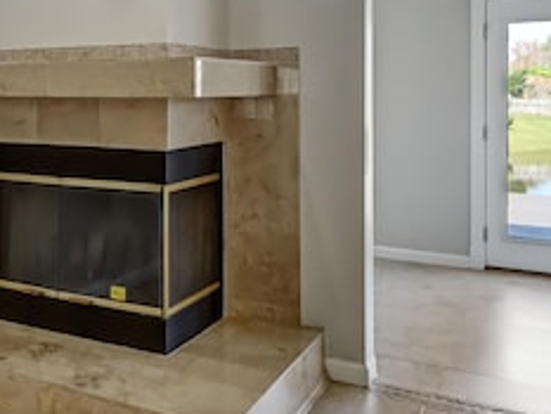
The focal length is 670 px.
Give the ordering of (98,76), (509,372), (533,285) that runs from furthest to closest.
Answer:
(533,285) > (509,372) > (98,76)

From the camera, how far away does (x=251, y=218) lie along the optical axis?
11.2ft

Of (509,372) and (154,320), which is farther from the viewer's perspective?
(509,372)

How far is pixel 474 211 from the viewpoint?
19.0 feet

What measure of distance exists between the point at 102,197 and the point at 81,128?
324mm

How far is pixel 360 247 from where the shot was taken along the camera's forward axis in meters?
3.31

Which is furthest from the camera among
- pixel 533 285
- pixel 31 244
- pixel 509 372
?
pixel 533 285

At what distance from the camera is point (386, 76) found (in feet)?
19.0

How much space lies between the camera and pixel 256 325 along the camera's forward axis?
3.41m

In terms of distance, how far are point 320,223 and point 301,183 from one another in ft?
0.66

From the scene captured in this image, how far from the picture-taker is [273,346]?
3.14 metres

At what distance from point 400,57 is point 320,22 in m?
2.69

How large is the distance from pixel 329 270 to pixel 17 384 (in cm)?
150

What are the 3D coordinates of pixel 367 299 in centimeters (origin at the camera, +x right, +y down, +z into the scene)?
(38, 39, 338)

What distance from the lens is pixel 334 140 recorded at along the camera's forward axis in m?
3.26

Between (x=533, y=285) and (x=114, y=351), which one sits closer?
(x=114, y=351)

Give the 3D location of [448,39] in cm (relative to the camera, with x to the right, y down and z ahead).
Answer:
(130, -135, 561)

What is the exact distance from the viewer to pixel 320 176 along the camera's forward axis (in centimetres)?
330

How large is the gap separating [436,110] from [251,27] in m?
2.79

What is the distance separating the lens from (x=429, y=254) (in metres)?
5.98

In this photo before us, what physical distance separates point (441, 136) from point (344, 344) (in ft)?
9.23

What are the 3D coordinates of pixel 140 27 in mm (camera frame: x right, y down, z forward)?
(-559, -756, 2725)

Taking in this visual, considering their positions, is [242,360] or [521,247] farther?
[521,247]
